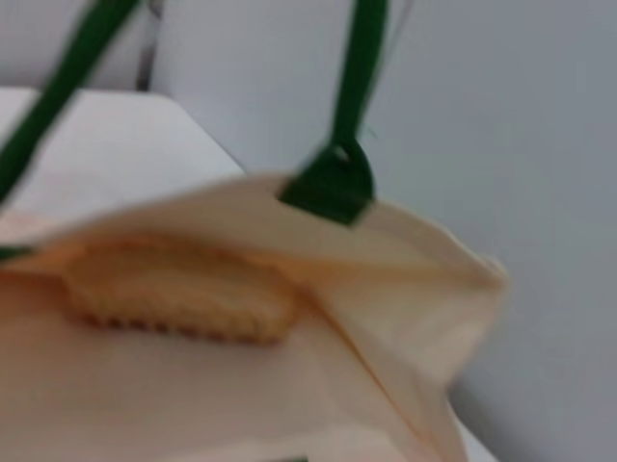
Where in the image do you see the bread, and how far from the camera (in inches)? (x=178, y=299), 13.5 inches
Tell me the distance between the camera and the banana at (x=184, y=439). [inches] no banana in view
How big is the depth gap between the surface at (x=463, y=218) and the surface at (x=138, y=358), in inches? 3.4
